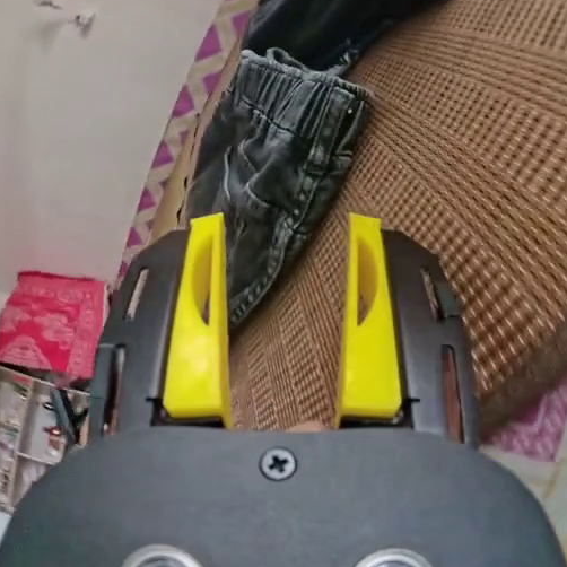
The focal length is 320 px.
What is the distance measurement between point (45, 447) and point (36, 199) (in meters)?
2.51

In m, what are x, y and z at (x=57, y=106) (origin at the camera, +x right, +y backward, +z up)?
(-1.799, -1.875, 1.280)

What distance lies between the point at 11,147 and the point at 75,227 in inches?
39.45

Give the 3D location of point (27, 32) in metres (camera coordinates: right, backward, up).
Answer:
(-1.891, -1.373, 1.668)

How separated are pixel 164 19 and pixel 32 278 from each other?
317.7cm

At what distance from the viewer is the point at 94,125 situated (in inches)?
81.37

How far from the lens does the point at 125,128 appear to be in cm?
213.2

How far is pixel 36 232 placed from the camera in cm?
274.8

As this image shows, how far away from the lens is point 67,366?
9.380 feet

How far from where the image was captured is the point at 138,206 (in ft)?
8.83

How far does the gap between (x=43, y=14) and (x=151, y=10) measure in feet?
2.76

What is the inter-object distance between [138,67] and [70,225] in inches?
68.71

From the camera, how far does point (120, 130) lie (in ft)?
7.03

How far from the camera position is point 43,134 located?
79.51 inches

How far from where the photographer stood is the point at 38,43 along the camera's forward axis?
4.818 feet

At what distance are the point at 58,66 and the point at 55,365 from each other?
108.77 inches

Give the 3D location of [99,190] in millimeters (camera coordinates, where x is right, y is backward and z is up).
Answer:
(-1654, -2518, 771)

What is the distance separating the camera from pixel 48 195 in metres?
2.46
